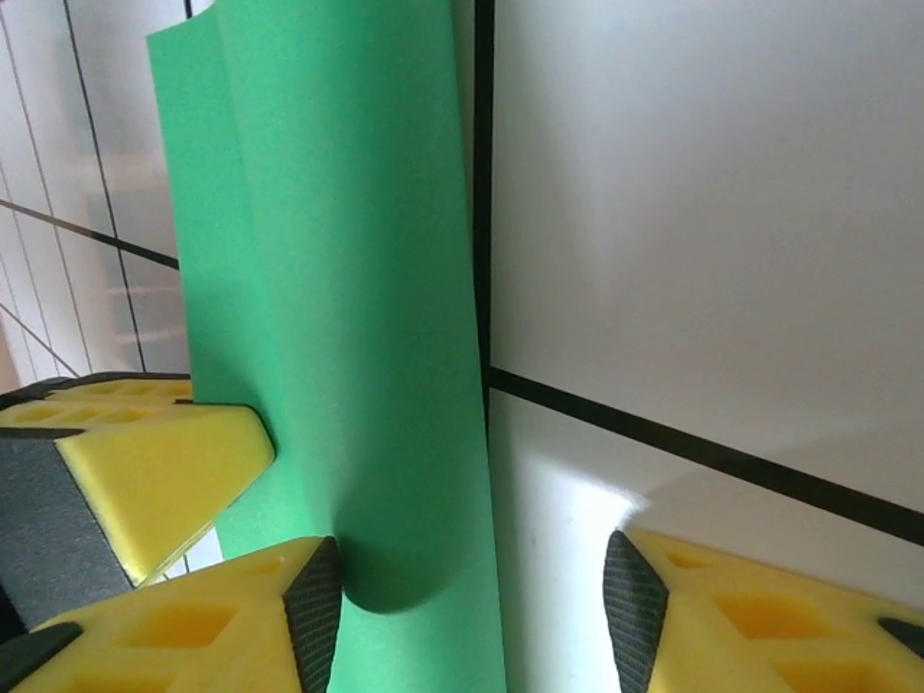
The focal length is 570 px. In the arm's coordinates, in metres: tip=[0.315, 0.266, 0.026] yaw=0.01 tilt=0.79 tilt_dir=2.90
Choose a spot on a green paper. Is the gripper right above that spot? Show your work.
Green paper: at (312, 133)
Going straight down, the gripper lands at: (537, 520)
Offset right in the image ≈ -0.016 m
Offset up in the image ≈ 0.067 m
Image right, in the arm's axes = (cos(yaw), sin(yaw)) = (cos(0.01), sin(0.01)) = (1.000, 0.010)
Image up, in the arm's axes = (-sin(yaw), cos(yaw)) = (-0.010, 1.000)
Move = offset right × image right + offset up × image up = -0.016 × (1.000, 0.010) + 0.067 × (-0.010, 1.000) = (-0.017, 0.067) m
Goal = tip + move = (0.315, 0.266) + (-0.017, 0.067) = (0.298, 0.333) m
Length of the move = √((-0.017)² + 0.067²) = 0.069 m
Lined up (within 0.02 m)? 0.069 ≥ 0.02, so no
